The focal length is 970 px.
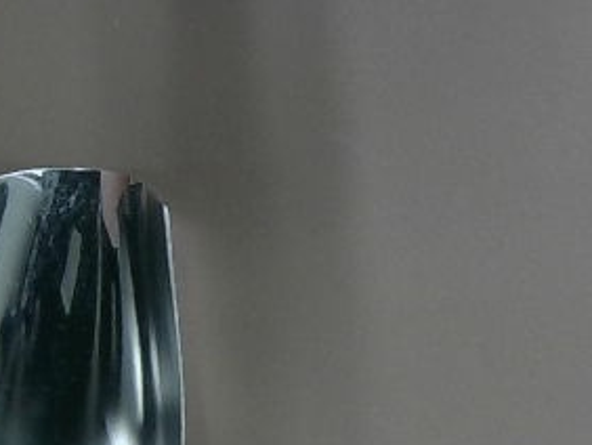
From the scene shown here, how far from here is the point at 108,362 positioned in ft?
1.00

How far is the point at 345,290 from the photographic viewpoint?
12.80 inches

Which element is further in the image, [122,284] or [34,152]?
[34,152]

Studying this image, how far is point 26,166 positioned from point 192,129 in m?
0.06

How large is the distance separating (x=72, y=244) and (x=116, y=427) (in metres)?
0.06

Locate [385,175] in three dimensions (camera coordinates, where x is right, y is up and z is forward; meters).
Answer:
(0.030, 0.016, 0.326)

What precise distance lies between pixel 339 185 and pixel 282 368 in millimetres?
64

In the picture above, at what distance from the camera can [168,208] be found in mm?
331

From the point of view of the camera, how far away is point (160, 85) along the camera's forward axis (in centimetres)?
33.4

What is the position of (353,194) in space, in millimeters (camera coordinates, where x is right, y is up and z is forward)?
(20, 10, 327)

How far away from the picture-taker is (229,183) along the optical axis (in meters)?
0.33

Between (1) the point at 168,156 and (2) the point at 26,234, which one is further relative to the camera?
(1) the point at 168,156

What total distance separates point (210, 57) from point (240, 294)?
0.267 ft

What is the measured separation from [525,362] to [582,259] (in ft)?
0.13

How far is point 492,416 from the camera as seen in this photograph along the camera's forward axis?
0.32 metres

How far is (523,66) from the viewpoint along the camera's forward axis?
324mm

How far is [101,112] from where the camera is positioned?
0.34 metres

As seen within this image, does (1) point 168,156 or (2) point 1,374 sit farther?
(1) point 168,156

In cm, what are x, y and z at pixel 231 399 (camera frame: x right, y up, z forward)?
(-2.1, -5.9, 32.6)

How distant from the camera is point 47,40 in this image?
33.9 cm
